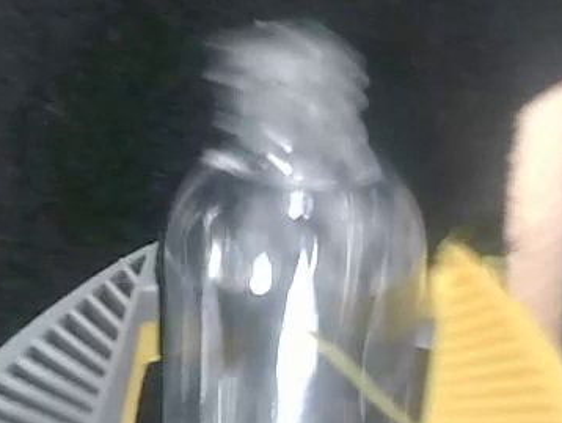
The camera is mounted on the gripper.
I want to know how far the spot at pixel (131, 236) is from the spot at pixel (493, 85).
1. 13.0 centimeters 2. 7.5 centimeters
2
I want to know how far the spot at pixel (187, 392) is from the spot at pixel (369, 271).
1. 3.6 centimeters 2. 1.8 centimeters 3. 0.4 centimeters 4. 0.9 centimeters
1
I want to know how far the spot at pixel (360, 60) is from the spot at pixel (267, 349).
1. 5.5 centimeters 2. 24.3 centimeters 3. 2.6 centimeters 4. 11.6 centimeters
1
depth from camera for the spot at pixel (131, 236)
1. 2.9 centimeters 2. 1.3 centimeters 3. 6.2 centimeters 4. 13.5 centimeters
4
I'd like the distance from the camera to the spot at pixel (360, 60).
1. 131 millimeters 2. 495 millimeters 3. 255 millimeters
1
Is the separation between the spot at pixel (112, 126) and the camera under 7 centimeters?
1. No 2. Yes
1
